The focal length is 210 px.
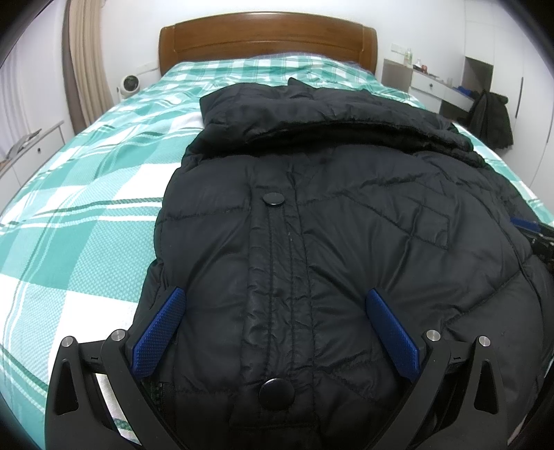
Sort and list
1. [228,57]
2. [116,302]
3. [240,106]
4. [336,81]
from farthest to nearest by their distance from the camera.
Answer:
[228,57]
[336,81]
[240,106]
[116,302]

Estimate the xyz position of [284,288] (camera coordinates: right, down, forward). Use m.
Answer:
(0.004, 0.027, 0.096)

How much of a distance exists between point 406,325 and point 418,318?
0.027 metres

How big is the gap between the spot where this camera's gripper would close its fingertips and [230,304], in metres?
0.043

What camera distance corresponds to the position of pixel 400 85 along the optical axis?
1311 mm

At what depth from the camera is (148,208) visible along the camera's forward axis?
0.149 m

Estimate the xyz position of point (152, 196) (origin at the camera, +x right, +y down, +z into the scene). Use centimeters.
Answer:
(-10.6, -2.9, 16.2)

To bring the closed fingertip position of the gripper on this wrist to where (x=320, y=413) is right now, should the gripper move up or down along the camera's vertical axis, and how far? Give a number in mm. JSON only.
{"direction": "down", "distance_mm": 37}

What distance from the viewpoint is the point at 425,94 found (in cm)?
121.4

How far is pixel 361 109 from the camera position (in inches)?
7.33

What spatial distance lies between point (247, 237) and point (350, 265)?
2.20 inches

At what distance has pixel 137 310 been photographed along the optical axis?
0.089 meters

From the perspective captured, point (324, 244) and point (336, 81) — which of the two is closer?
point (324, 244)

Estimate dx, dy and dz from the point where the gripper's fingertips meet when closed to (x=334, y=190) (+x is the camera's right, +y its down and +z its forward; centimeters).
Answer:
(4.1, -6.2, 1.2)

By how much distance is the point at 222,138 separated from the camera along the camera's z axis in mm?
180

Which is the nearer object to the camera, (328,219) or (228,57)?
(328,219)

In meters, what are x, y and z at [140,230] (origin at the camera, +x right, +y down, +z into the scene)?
(-0.097, 0.000, 0.133)

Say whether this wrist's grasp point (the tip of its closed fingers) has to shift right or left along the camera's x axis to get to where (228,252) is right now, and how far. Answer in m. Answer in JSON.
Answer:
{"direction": "left", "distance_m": 0.024}

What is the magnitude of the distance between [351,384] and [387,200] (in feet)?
0.374

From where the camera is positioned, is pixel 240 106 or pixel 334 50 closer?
pixel 240 106

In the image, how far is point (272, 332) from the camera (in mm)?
82

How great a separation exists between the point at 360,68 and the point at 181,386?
199.6 cm

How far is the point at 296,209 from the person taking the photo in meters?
0.132

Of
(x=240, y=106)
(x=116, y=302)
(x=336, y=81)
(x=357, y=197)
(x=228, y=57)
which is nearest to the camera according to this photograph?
(x=116, y=302)

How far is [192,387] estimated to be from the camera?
0.216 feet

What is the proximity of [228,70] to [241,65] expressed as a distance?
0.093m

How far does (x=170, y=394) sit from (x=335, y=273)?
0.095 meters
